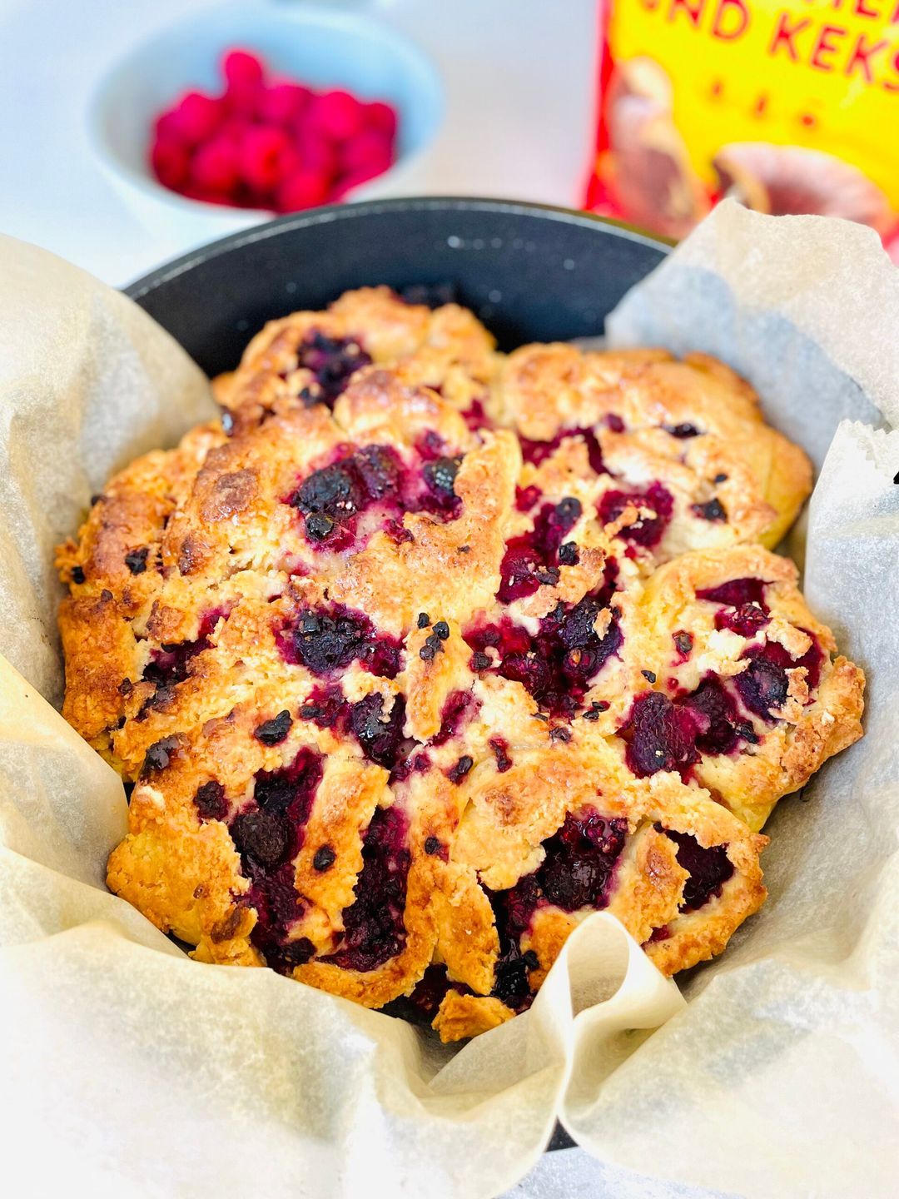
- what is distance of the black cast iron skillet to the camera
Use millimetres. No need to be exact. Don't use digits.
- five hundred ninety-five millimetres
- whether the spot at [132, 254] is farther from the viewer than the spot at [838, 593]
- yes
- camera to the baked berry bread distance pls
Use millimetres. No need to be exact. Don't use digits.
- four hundred eighty-four millimetres
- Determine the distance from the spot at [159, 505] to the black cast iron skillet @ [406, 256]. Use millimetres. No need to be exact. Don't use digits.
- one hundred thirty-eight millimetres
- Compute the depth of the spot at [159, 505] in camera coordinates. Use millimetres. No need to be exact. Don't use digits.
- five hundred thirty-three millimetres
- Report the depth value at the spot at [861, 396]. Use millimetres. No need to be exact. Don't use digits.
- five hundred twenty-three millimetres
